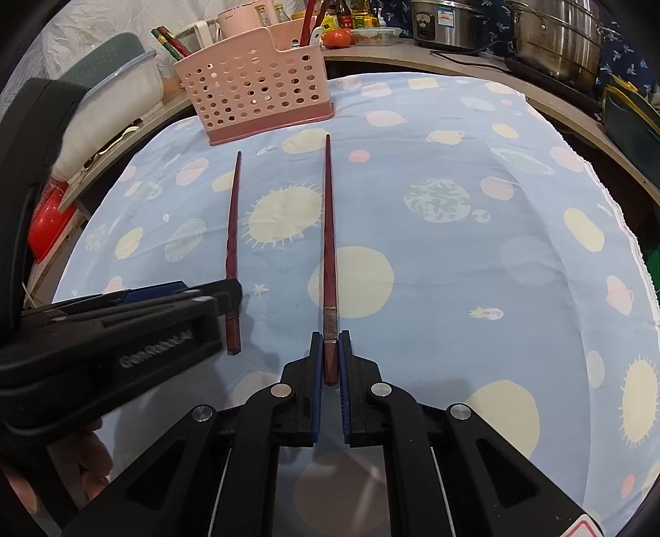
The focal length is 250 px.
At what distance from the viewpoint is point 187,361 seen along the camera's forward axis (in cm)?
6.8

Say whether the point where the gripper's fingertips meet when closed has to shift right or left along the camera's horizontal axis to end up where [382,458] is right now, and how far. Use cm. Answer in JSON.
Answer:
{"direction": "right", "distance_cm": 2.2}

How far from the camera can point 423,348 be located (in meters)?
0.123

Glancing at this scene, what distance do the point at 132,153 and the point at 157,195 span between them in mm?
304

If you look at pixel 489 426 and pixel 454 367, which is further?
pixel 454 367

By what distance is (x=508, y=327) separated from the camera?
0.115 m

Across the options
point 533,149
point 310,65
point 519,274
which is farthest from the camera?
point 310,65

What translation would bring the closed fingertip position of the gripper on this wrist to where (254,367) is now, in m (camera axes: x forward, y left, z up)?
(0.006, 0.046, -0.014)

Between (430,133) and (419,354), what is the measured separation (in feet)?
0.740

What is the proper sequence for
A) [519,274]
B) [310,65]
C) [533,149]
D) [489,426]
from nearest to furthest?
1. [489,426]
2. [519,274]
3. [533,149]
4. [310,65]

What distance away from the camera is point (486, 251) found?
5.63 inches

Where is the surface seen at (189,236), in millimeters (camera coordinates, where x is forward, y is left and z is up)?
(207, 131, 38)

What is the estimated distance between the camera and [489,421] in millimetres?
93

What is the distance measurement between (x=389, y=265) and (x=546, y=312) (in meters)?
0.105

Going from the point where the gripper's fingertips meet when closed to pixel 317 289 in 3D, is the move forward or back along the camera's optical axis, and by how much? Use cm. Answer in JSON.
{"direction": "forward", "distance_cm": 2.6}

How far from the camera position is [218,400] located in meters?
0.127

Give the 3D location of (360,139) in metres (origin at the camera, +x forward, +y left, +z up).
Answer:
(0.236, -0.029, 0.142)

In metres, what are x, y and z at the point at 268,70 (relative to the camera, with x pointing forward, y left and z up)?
(0.221, 0.075, 0.244)

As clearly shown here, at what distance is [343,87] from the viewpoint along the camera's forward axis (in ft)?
1.087

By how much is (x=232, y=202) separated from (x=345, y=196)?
0.103 m

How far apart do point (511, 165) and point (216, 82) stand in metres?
0.347

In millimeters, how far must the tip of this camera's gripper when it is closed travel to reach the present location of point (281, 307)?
44

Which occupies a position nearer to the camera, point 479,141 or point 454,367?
point 454,367

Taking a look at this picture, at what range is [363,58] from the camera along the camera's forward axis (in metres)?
0.465

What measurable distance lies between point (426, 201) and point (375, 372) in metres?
0.138

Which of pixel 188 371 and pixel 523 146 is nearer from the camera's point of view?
pixel 188 371

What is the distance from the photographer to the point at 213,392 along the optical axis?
0.424ft
